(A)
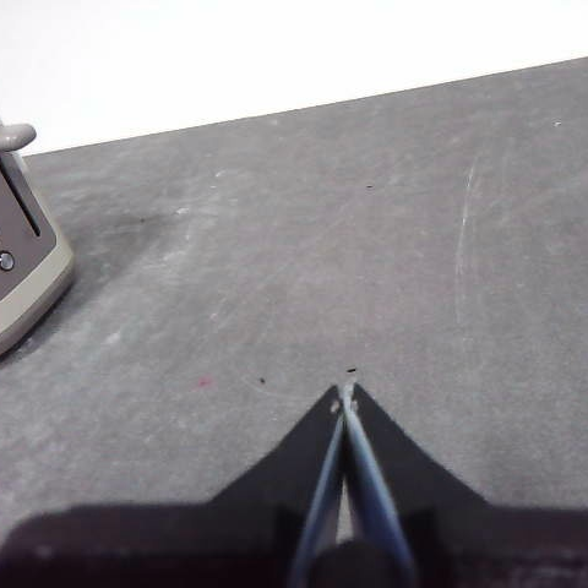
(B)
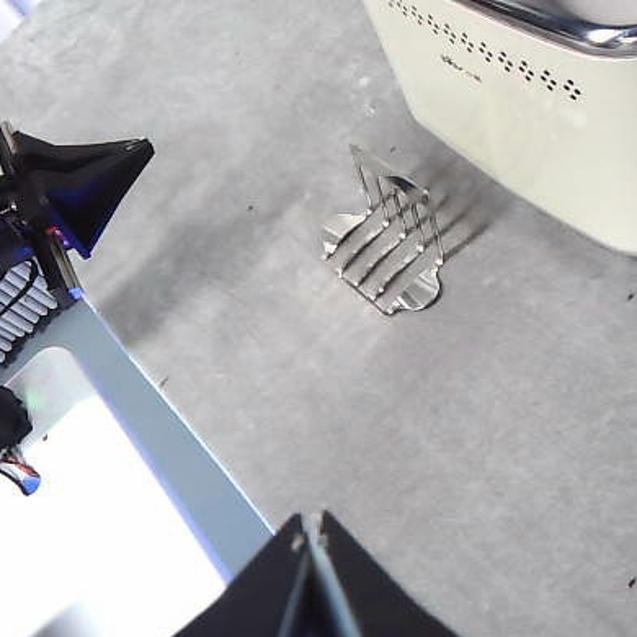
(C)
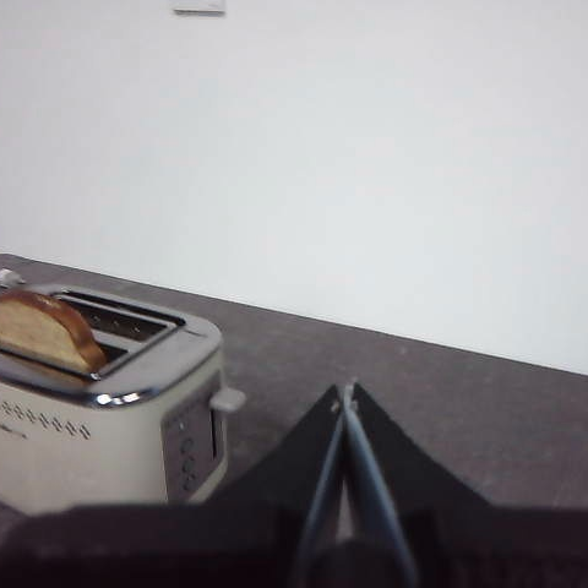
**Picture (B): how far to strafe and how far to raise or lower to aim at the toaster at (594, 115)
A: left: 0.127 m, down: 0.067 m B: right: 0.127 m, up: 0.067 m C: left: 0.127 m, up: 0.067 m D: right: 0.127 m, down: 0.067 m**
B: right: 0.127 m, up: 0.067 m

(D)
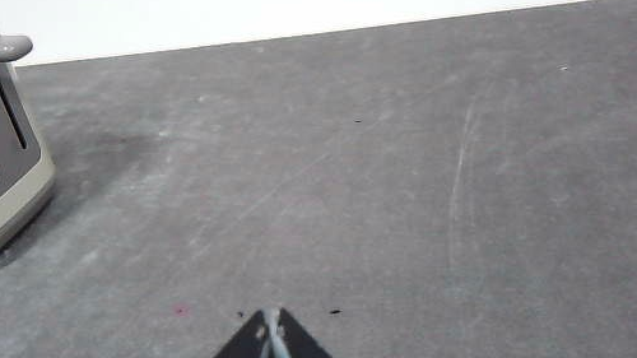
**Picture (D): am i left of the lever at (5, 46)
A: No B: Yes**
A: No

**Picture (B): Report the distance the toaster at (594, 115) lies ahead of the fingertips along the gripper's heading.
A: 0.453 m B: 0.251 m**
B: 0.251 m

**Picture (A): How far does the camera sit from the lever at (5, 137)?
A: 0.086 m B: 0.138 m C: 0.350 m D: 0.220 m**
C: 0.350 m

